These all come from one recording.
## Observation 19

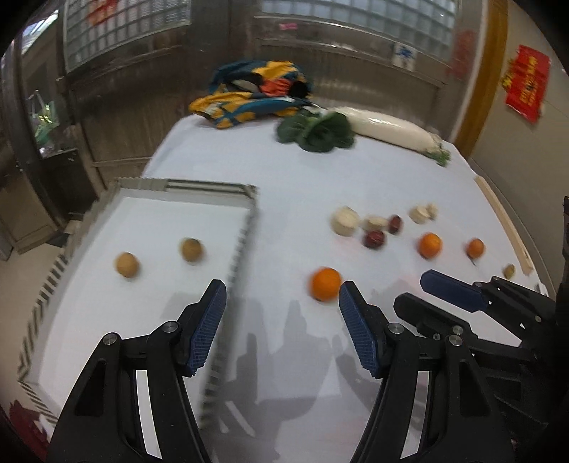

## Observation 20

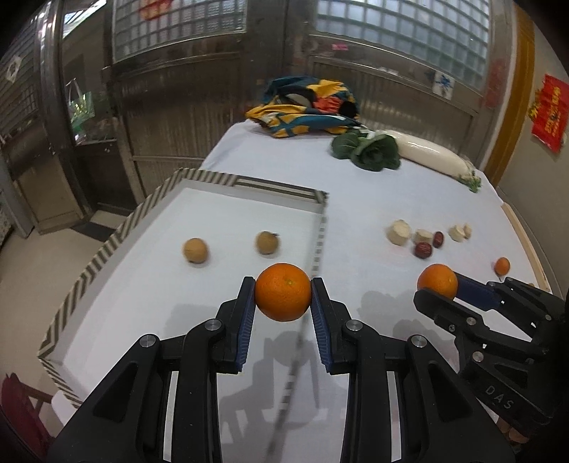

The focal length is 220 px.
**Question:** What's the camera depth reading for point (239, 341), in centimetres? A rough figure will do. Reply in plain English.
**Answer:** I'd estimate 7 centimeters.

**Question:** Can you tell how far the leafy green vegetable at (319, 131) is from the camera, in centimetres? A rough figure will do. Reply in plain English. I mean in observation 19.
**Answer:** Close to 40 centimeters.

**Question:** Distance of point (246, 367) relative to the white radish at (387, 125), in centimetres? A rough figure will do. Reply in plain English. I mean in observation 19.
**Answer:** approx 53 centimeters

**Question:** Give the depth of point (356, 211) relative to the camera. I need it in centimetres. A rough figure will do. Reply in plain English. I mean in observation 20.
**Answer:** Around 31 centimeters.

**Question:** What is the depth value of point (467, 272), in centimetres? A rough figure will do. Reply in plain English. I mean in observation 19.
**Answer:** Its depth is about 23 centimeters.

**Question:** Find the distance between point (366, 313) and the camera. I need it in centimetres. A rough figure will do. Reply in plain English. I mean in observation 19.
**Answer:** The depth is 9 centimeters.

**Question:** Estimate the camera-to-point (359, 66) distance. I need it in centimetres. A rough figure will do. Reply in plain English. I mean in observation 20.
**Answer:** Close to 49 centimeters.

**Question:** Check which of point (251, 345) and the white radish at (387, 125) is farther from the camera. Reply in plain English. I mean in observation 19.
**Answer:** Farther: the white radish at (387, 125)

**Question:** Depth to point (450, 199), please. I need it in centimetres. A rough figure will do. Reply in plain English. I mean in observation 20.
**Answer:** The camera is 37 centimeters from point (450, 199).

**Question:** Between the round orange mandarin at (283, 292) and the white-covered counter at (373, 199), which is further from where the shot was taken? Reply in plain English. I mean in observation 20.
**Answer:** The more distant is the white-covered counter.

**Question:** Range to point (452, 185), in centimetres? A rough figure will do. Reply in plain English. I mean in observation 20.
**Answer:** Roughly 43 centimeters from the viewpoint.

